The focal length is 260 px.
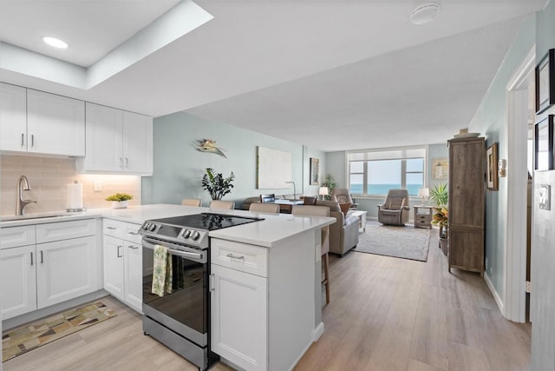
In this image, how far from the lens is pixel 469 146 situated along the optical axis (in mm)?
3412

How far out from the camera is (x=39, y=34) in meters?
2.08

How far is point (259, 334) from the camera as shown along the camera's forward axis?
1569 mm

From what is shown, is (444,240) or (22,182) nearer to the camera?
(22,182)

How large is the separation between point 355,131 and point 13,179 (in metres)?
5.78

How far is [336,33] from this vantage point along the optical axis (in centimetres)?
173

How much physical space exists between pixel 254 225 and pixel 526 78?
2527 mm

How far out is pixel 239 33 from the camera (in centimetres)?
171

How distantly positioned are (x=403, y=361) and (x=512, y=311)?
1.34 meters

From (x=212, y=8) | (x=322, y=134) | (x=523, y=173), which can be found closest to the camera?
(x=212, y=8)

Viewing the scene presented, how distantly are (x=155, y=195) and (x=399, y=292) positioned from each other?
3.63 m

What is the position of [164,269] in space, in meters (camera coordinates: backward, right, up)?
(-1.95, -0.85, -0.63)

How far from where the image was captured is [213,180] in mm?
4754

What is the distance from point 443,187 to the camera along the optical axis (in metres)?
7.18

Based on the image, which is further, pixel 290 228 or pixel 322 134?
pixel 322 134

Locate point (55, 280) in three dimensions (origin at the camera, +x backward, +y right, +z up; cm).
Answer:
(-251, -214, -91)

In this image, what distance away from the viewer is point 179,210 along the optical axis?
3039 mm

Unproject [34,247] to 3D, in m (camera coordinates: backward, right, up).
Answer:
(-2.37, -2.22, -0.56)

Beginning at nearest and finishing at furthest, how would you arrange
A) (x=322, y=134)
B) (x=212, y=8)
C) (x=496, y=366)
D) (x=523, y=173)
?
(x=212, y=8)
(x=496, y=366)
(x=523, y=173)
(x=322, y=134)

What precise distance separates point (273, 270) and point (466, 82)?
3316 mm

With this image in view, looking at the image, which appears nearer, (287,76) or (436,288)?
(287,76)

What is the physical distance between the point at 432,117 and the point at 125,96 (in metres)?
4.93

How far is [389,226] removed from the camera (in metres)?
7.35
